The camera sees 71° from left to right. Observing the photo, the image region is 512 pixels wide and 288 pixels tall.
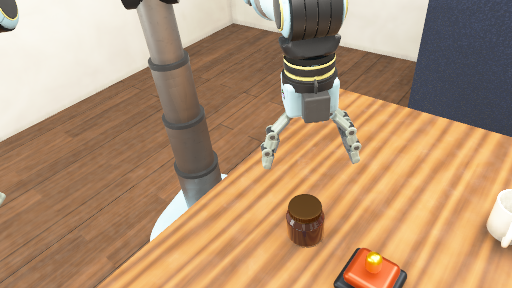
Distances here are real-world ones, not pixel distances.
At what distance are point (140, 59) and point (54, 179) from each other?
1.450m

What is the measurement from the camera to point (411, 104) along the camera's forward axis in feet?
6.728

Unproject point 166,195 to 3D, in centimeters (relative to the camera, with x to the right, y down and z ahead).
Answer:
(-49.9, 28.7, 198.9)

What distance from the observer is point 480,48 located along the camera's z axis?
167.0 centimetres

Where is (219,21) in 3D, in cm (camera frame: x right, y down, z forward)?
(-39.2, -131.5, 382.9)

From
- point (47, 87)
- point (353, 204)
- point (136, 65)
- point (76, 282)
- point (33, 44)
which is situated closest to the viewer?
point (353, 204)

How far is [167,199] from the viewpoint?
6.445ft

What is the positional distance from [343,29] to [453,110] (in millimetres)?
1537

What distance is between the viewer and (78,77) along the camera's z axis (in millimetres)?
2853

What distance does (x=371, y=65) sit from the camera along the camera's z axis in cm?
292.9

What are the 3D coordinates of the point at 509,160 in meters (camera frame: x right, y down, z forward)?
(0.660, 0.043, 0.928)

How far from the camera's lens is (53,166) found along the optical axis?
2290 millimetres

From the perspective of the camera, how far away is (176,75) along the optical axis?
3.422 ft

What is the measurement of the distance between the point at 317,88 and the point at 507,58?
1637mm

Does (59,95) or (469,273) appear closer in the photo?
(469,273)

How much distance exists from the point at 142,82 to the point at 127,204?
1441mm

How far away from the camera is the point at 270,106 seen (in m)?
2.595

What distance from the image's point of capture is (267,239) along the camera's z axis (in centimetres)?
80.9

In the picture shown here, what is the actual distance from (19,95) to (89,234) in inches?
54.71

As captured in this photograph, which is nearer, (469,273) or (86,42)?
(469,273)

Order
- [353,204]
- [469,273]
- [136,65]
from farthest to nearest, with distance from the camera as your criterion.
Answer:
[136,65] > [353,204] > [469,273]

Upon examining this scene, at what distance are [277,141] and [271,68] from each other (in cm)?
263.7
